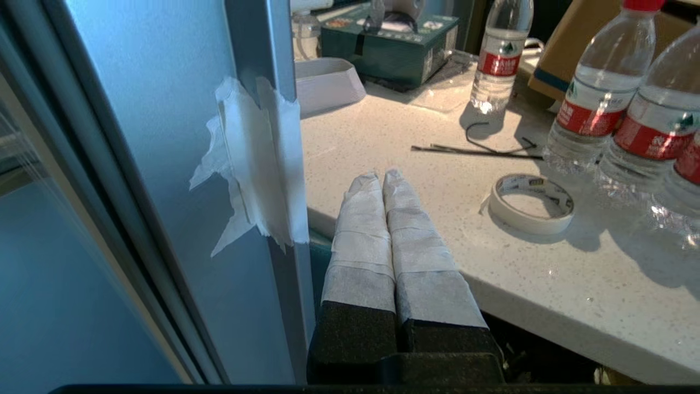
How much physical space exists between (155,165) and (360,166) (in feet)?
1.238

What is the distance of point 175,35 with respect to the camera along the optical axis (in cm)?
10.7

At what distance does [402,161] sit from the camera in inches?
19.67

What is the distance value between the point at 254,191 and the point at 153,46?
7.0cm

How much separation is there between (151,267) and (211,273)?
2.6 centimetres

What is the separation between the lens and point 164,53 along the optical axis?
0.348ft

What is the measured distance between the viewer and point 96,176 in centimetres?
11.1

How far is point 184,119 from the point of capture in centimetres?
11.8

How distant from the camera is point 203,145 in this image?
0.420 ft

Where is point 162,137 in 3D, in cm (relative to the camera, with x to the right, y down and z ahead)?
(-6.1, -2.0, 11.4)

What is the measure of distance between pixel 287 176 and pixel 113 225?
0.065 meters

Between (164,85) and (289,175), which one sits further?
(289,175)

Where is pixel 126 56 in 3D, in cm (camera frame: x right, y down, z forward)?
(-6.4, -4.0, 9.9)

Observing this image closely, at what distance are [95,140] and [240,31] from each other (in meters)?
0.057

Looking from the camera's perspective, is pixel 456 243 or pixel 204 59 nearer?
pixel 204 59

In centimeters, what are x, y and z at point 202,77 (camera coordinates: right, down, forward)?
(-5.0, -4.1, 11.8)

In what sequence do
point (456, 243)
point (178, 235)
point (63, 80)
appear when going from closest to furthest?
point (63, 80)
point (178, 235)
point (456, 243)

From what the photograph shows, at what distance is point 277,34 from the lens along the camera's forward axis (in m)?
0.118

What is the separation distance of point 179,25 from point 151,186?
5.2 centimetres

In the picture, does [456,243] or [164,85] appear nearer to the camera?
[164,85]

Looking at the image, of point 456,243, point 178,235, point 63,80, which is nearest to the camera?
point 63,80

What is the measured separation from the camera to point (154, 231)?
127 mm

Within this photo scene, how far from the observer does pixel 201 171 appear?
0.131 meters
